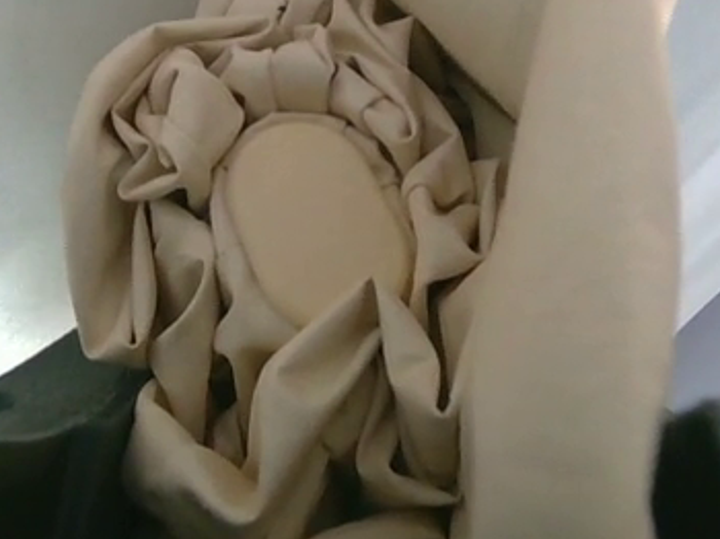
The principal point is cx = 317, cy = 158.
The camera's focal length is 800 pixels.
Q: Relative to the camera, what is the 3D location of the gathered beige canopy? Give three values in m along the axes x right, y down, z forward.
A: 0.006, 0.004, 0.086
